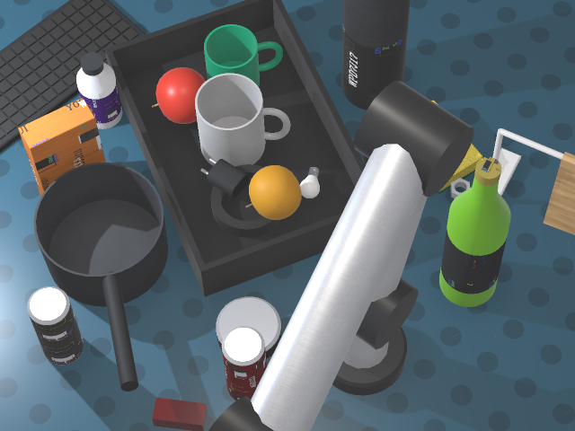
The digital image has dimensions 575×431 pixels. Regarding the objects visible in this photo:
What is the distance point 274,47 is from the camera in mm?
2167

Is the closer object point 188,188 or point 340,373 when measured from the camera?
point 340,373

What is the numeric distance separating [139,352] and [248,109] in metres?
0.382

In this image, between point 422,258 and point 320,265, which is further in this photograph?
point 422,258

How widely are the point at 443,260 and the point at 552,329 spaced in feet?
0.577

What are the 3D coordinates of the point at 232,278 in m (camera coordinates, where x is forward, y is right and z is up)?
(2.053, -0.073, -0.084)

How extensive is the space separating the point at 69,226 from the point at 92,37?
0.307 m

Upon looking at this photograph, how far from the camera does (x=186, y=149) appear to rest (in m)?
2.173

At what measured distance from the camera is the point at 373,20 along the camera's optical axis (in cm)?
201.0

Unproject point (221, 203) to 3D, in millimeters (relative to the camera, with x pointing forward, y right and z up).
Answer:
(2131, -91, 17)

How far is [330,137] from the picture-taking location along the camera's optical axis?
2178mm

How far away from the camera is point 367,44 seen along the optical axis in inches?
81.14

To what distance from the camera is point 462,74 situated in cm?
222.8

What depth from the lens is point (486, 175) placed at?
180.0 cm

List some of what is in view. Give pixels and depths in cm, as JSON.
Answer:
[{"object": "bulb", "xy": [311, 184], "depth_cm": 211.0}]

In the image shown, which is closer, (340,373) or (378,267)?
(378,267)

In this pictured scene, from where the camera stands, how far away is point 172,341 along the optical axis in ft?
6.680

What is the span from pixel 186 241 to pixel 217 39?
1.047 ft
